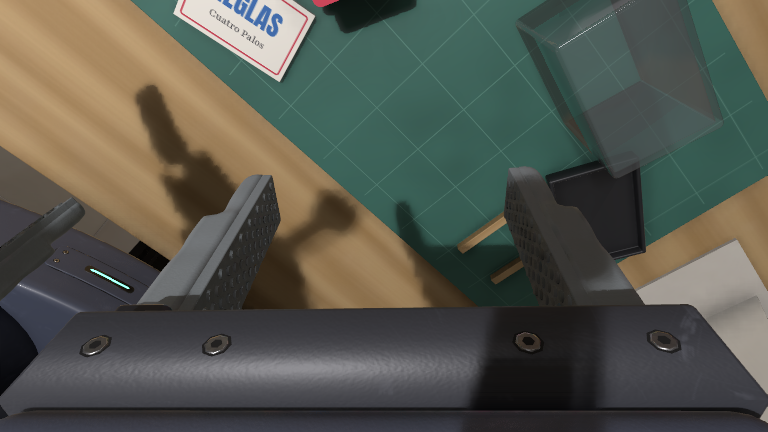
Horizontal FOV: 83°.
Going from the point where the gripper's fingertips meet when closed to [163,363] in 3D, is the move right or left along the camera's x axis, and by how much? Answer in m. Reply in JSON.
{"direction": "left", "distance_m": 0.037}

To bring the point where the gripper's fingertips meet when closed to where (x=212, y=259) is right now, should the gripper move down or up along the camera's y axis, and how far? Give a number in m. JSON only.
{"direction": "down", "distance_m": 0.019}

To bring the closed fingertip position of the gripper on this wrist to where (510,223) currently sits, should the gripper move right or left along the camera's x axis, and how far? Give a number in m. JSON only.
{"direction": "right", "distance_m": 0.042}

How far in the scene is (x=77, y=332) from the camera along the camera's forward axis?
7.6cm

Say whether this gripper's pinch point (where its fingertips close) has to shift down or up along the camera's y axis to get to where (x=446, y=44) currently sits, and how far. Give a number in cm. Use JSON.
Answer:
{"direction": "up", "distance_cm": 12.1}

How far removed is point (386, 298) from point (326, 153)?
181 mm

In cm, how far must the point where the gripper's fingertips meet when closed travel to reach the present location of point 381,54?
20.8

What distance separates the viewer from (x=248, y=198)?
0.145m

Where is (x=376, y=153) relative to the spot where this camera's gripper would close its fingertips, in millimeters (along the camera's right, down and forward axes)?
(-9, -46, 215)

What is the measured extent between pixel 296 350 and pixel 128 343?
29mm

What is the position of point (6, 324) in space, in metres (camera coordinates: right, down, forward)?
(-0.306, 0.088, 0.355)

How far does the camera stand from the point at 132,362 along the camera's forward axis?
0.229ft

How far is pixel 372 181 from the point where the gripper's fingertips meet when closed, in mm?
231

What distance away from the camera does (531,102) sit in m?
0.351

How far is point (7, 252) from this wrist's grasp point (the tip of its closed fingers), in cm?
15.8

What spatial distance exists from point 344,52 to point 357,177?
107 millimetres

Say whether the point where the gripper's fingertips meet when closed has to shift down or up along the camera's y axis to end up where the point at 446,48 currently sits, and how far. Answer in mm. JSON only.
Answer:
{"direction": "up", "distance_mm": 119}

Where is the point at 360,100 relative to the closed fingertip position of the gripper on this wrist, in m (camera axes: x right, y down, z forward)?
(-0.021, -0.086, 0.192)

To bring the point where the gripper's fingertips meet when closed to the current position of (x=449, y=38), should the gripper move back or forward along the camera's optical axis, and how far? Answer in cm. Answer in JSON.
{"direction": "forward", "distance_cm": 16.5}

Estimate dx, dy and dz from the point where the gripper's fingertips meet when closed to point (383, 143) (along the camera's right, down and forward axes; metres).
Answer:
(-0.003, -0.054, 0.210)
